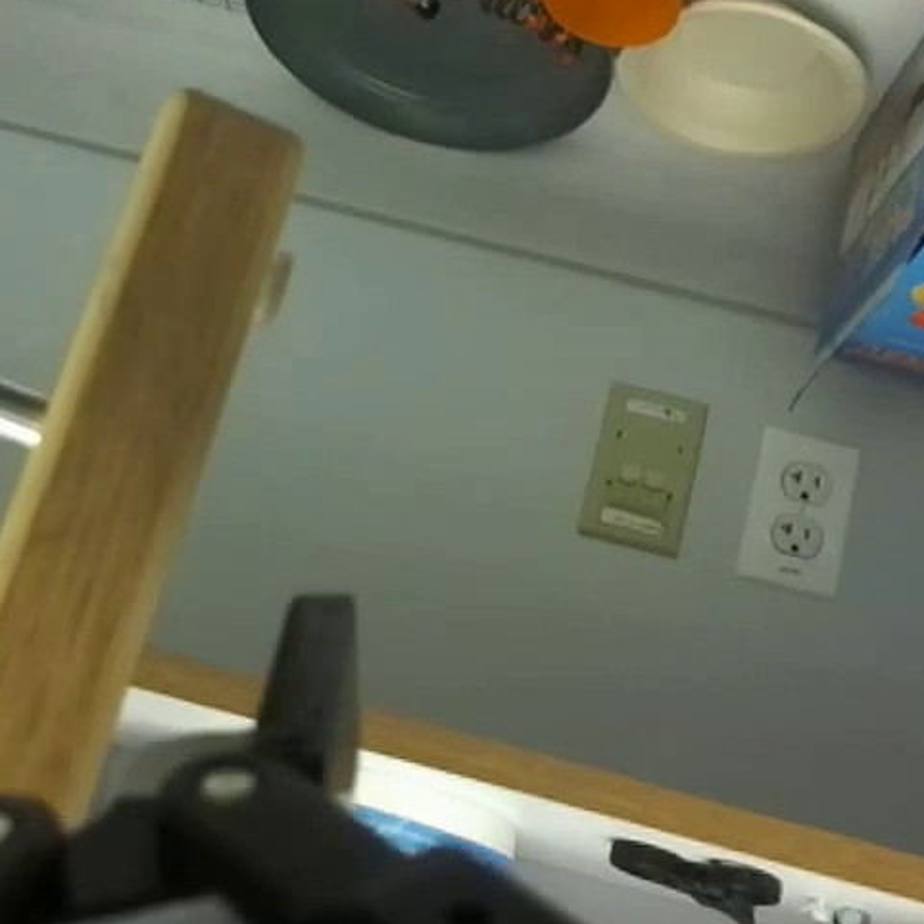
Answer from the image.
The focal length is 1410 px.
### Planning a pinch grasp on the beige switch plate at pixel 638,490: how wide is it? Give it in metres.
0.071 m

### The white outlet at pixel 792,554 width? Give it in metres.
0.068 m

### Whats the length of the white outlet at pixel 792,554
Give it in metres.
0.109 m

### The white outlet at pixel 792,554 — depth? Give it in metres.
0.974 m

